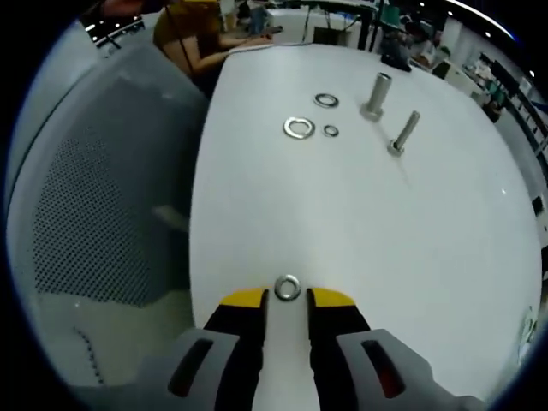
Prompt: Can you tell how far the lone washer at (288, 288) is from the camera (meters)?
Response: 0.124 m

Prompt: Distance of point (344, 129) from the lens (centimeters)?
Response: 18.9 cm

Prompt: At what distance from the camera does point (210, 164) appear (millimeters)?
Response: 172 mm

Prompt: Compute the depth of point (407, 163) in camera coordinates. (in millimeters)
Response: 170 mm

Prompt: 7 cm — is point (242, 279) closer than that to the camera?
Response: No

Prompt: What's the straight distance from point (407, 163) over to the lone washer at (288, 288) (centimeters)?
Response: 18.7 cm

